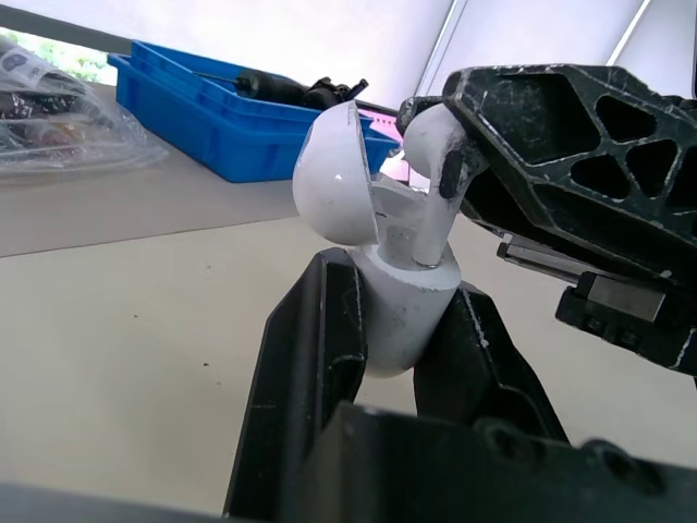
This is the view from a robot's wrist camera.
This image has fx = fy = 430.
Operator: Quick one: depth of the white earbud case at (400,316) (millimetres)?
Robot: about 72 millimetres
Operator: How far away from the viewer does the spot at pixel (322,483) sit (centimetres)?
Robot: about 4.6 centimetres
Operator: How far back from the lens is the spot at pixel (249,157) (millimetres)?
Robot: about 420 millimetres
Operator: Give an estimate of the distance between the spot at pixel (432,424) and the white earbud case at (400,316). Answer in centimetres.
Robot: about 2.6 centimetres
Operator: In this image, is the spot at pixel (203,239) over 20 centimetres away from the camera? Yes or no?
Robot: yes
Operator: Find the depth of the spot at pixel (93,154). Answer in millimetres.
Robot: about 311 millimetres
